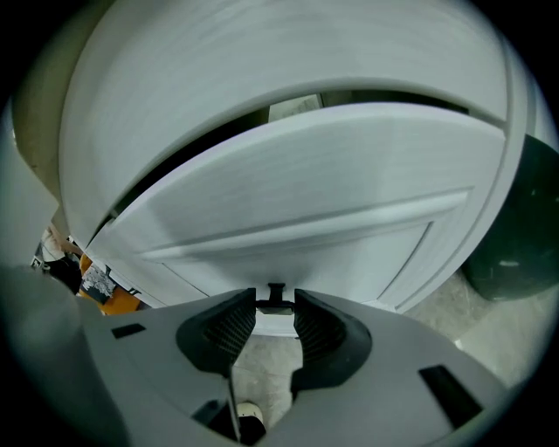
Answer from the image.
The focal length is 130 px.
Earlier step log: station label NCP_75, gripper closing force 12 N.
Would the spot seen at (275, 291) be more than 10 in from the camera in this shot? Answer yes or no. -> No
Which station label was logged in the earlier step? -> NCP_75
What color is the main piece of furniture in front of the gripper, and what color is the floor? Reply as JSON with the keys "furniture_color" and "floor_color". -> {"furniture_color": "white", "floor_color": "grey"}
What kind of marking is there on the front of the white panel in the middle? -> It has a raised, molded rectangular border framing a recessed section.
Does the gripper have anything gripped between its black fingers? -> No object is clearly gripped between the fingers, which are near the white panel.
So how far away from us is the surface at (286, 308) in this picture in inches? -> ~4.2 in
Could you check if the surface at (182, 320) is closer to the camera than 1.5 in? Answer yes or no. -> No
